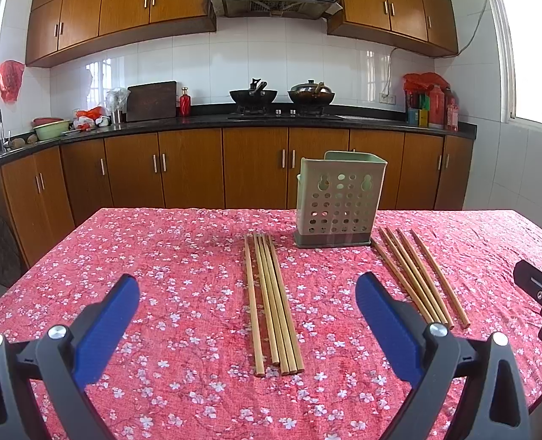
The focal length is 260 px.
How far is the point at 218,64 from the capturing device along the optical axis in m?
1.721

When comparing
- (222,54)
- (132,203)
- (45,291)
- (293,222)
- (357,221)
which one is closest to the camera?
(45,291)

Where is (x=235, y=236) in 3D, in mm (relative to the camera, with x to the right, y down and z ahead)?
(-61, 28, 448)

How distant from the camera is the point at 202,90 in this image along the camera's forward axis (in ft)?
5.882

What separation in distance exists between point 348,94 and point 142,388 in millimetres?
2235

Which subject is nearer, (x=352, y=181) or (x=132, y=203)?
(x=352, y=181)

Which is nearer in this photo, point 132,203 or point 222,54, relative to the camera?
point 132,203

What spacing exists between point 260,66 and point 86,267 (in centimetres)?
192.5

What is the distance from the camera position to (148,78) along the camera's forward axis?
169.5cm

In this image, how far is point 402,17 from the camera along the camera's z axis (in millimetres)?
1328

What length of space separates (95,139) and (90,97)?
31.24 inches

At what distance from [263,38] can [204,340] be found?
2.093m

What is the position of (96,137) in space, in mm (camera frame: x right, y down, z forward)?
(-1094, -512, 1313)

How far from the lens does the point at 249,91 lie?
146.3cm

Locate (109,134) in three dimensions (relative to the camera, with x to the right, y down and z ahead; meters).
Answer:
(-0.995, -0.525, 1.321)

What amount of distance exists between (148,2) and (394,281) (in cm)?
199.2

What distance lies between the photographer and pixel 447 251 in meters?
0.399

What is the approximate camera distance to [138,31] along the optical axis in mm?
1302

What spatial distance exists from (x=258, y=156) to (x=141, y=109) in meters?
1.074

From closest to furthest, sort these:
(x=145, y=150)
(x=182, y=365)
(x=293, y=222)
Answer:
(x=182, y=365)
(x=293, y=222)
(x=145, y=150)

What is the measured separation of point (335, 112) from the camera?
1962 millimetres

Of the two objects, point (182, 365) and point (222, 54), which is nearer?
point (182, 365)

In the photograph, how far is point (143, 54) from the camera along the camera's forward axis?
1603mm
